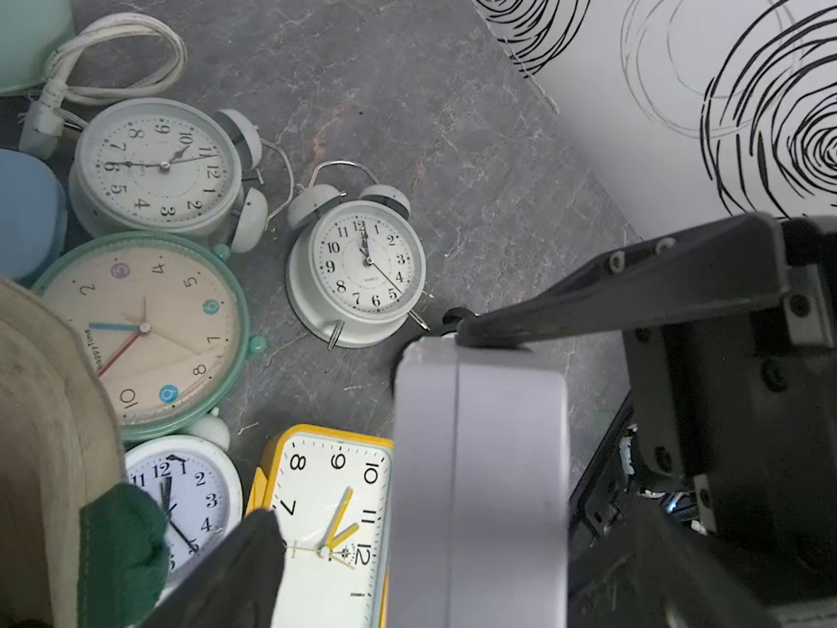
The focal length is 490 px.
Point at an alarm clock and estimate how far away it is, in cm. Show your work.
Pixel: (148, 297)
Edge pixels: (109, 235), (213, 406)
Span in the image = √((213 - 109)² + (406 - 235)²) = 200 px
Physical span ≈ 12.3 cm
Depth = focal length × physical span / span in the image = 490 × 12.3 / 200 = 30.1 cm
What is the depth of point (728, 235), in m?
0.119
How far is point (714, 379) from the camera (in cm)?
15.3
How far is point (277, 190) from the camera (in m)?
0.447
